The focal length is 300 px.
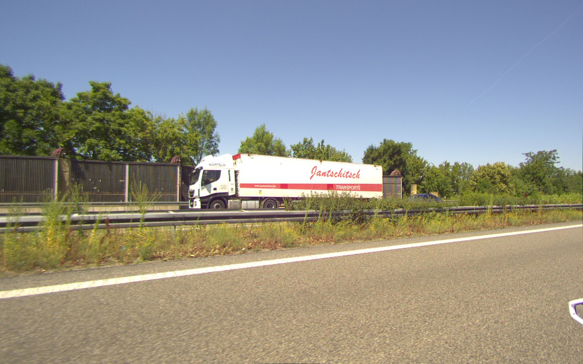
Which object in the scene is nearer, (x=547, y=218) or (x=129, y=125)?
(x=547, y=218)

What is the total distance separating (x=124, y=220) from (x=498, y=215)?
48.8 feet

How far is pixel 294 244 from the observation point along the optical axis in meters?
7.39

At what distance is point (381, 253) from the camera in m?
6.64

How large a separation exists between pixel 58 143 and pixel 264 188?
1612cm

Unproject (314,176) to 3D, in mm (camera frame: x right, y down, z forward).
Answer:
(1652, -567, 23501)

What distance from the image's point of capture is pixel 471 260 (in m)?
6.20

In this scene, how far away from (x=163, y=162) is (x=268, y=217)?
19972 millimetres

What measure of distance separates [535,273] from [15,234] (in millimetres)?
9984

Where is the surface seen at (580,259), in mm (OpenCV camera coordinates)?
(6434, 1618, 6711)

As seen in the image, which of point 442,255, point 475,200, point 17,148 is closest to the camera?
point 442,255

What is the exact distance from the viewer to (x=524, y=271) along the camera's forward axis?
215 inches

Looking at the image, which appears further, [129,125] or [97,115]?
[129,125]

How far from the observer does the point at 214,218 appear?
7745 mm

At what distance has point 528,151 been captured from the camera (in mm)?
78768

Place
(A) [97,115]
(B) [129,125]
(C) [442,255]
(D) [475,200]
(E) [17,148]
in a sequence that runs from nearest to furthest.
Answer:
(C) [442,255] < (D) [475,200] < (E) [17,148] < (A) [97,115] < (B) [129,125]

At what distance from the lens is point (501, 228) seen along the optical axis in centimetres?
1119

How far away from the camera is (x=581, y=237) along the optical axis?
9.78m

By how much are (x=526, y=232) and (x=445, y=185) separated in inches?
1645

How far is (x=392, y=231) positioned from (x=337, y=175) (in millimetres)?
15103

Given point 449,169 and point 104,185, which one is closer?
point 104,185

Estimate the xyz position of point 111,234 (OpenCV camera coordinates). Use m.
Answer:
(-3.98, 1.06, 6.53)

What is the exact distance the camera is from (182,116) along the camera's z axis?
2876 cm
